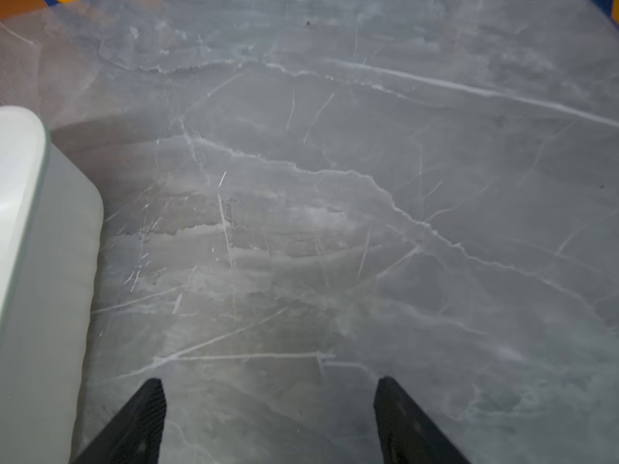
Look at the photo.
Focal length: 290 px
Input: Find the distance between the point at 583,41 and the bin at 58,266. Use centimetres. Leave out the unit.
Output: 35.8
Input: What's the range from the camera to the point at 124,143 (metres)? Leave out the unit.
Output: 0.220
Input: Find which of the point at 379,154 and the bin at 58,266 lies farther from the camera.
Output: point at 379,154
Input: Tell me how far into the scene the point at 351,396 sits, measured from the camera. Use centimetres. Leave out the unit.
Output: 14.2
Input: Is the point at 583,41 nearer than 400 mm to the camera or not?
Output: yes
